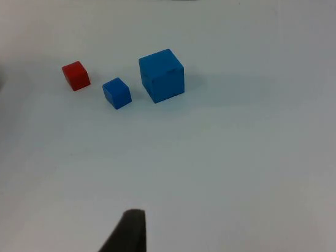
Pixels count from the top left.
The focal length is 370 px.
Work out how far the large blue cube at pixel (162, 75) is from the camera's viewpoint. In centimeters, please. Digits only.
51.4
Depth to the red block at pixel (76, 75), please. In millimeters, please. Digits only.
558
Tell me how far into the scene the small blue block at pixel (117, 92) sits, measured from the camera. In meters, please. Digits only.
0.526
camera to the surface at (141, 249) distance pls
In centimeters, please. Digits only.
9.8
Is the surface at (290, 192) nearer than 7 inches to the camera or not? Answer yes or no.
no
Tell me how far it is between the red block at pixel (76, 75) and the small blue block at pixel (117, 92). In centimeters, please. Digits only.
7.7
